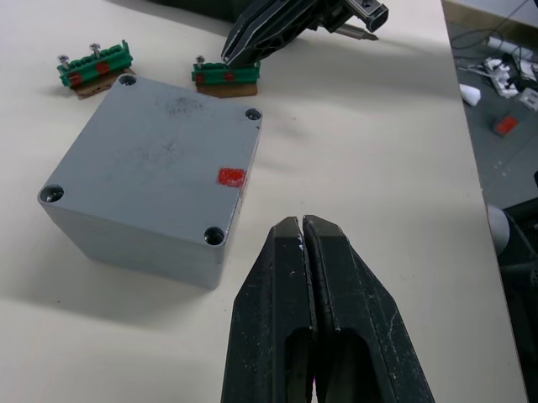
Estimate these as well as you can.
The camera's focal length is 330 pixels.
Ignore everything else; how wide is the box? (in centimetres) 7.1 cm.
